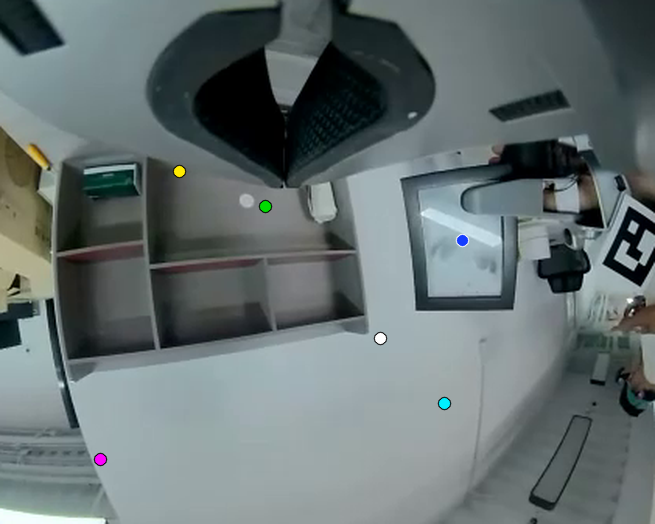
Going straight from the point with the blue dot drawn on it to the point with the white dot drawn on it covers 0.758 m.
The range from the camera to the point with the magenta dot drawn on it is 0.363 m.
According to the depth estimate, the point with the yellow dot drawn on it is 0.675 m from the camera.
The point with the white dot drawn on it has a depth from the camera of 0.920 m.
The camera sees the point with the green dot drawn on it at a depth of 0.797 m.
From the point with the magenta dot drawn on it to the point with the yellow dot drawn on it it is 1.005 m.
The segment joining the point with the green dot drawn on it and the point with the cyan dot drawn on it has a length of 1.273 m.
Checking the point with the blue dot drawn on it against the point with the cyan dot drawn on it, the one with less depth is the point with the blue dot drawn on it.
